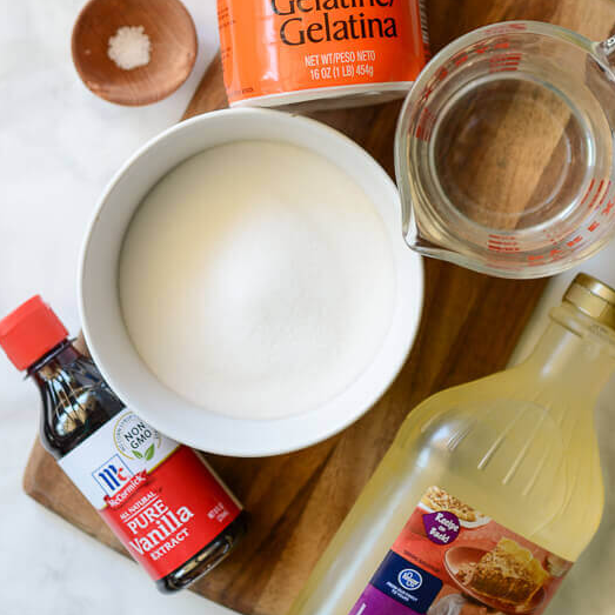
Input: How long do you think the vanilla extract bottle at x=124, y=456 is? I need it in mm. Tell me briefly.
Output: 159 mm or so.
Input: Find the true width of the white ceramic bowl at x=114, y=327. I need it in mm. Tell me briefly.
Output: Something like 165 mm.
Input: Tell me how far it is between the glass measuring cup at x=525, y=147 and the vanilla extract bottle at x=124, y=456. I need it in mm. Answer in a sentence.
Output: It's about 254 mm.
